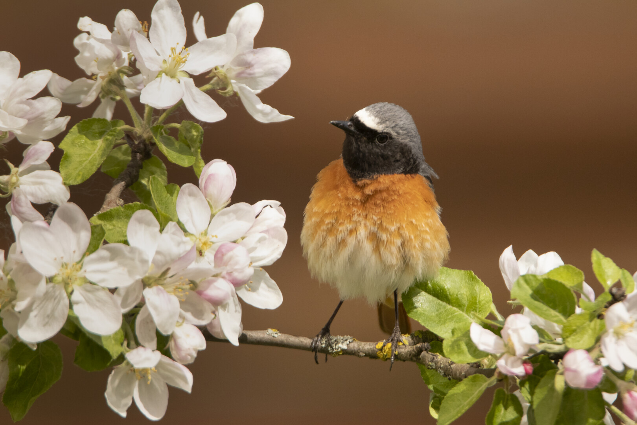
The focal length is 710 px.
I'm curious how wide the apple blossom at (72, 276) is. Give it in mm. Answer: ~41mm
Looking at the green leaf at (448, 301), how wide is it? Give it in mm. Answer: ~27mm
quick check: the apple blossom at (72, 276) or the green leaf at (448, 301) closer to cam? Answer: the apple blossom
